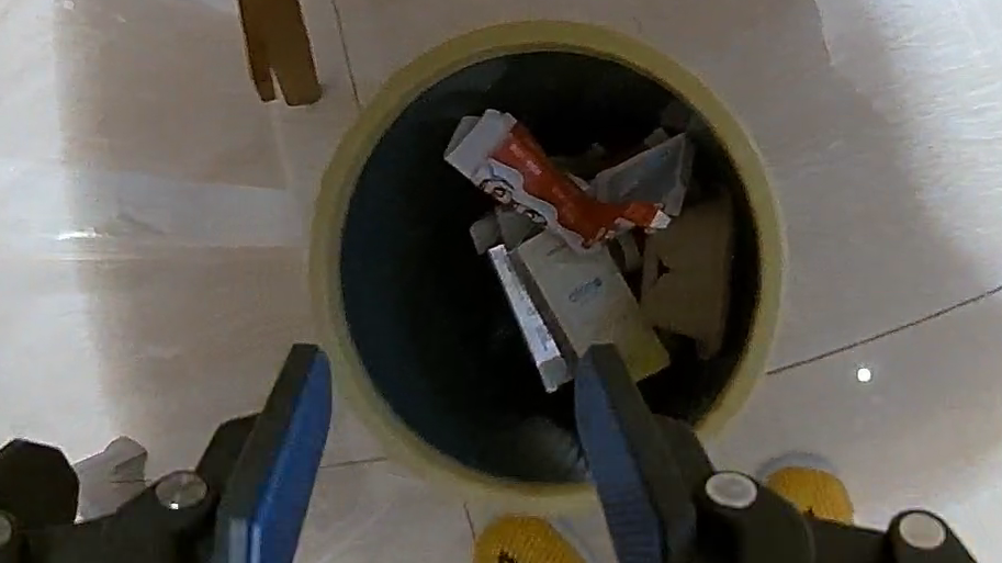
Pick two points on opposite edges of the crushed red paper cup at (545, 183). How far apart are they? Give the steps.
True size ≈ 11.1 cm
Endpoints: (457, 130), (621, 230)
Size in pixels = √((621 − 457)² + (230 − 130)²) = 192 px
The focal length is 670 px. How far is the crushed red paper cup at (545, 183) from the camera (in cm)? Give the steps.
Distance from the camera = focal length × true size / size in pixels = 670 × 11.1 / 192 = 38.7 cm
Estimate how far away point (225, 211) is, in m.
0.702
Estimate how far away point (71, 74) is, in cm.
84.4
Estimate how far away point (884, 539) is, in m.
0.068
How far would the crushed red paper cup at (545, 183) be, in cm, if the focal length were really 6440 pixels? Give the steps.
Distance from the camera = focal length × true size / size in pixels = 6440 × 11.1 / 192 = 372.3 cm
